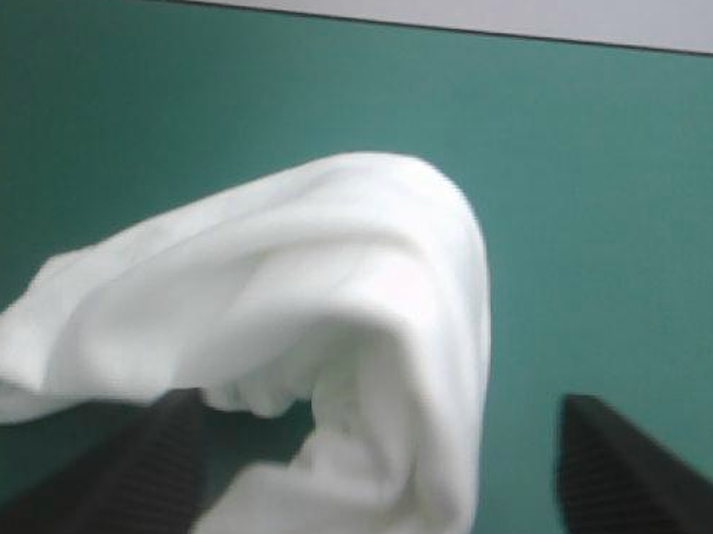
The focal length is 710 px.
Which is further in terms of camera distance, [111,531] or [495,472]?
[495,472]

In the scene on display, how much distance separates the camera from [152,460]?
0.326 ft

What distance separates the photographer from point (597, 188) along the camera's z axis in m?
0.24

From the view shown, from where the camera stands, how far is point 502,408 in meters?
0.21

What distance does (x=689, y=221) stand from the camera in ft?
0.78

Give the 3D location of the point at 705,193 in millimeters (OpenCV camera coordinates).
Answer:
(120, -25, 242)

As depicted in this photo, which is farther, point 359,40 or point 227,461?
point 359,40

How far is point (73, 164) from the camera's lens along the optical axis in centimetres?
24.1

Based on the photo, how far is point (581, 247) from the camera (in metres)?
0.23

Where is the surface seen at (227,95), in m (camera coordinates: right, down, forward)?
(-0.046, -0.061, 0.253)

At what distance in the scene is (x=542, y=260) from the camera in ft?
0.76

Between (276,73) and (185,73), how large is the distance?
0.106 ft

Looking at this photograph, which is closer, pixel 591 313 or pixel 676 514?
pixel 676 514

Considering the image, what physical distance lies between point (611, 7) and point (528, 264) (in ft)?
0.38

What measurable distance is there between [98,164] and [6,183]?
0.097 ft

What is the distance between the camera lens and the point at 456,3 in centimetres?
27.4

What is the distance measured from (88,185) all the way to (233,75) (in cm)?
6.4
